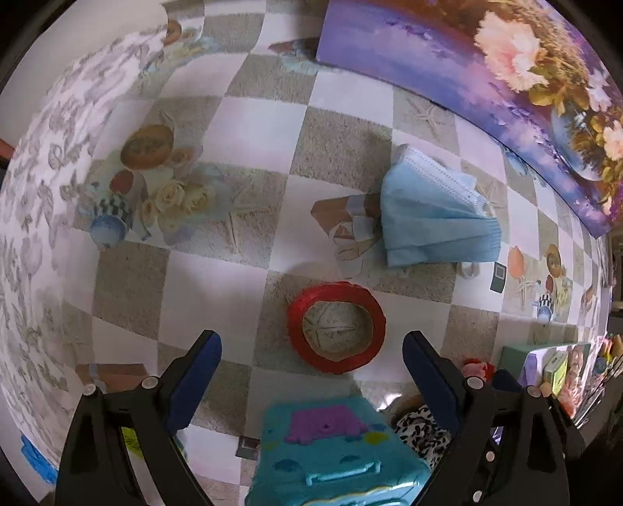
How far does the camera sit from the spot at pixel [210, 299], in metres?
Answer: Close to 0.137 m.
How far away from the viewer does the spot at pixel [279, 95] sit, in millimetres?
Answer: Close to 146 mm.
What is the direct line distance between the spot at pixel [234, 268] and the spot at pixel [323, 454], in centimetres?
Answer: Estimated: 11.2 cm.
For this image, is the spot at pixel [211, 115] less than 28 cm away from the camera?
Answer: yes
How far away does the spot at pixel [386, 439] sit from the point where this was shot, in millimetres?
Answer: It's 86 mm away.
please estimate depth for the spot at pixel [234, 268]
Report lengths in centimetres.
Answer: Approximately 13.9 cm.
